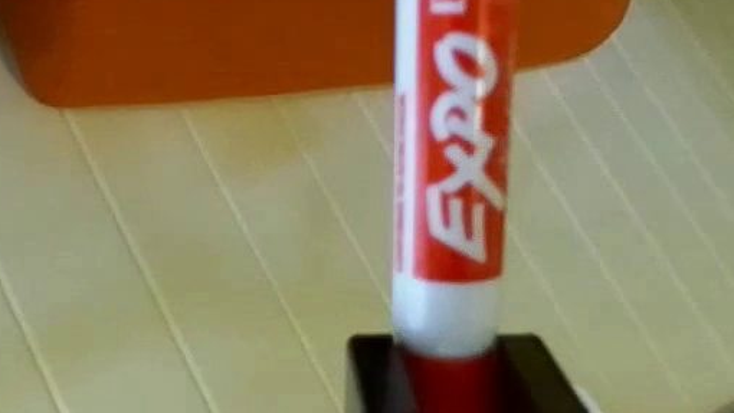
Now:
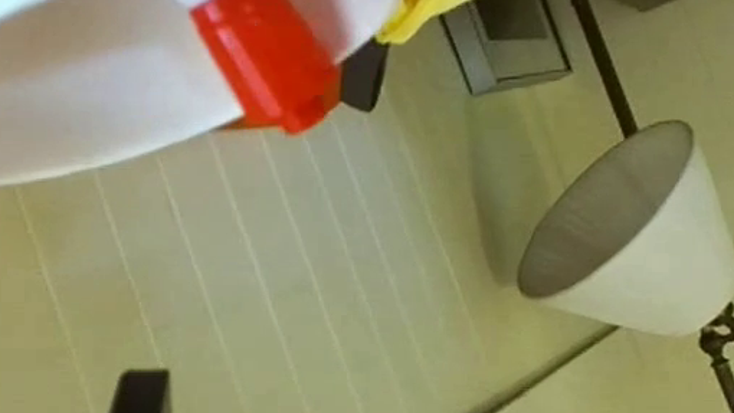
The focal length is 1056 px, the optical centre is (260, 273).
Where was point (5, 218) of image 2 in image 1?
[296, 178]
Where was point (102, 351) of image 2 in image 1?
hidden
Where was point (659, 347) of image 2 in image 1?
out of view
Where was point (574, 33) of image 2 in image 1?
out of view
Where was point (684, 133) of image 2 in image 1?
out of view
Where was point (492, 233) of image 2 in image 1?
out of view
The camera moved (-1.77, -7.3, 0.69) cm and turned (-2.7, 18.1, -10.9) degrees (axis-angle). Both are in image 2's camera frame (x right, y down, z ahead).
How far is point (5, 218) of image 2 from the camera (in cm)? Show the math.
Match in image 1: (296, 178)
Lens distortion: small
Corrected for the turn = (296, 178) rotated by (2.7, -18.1, 10.9) degrees = (-21, 99)
Parallax in y = 99 - 218 = -119 px
Pixels from centre = 99 - 273 = -174 px
Depth = (focal length * move down - pixels from centre * move ahead) / parallax = (1056 * (-7.3) - (-174) * 0.69) / (-119) = (-7708.8 - (-120.06)) / (-119) = -7588.74 / (-119) = 63.8 cm
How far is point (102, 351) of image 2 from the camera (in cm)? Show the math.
Match in image 1: hidden, so can't triangulate
Depth by eye ≈ 67.9 cm
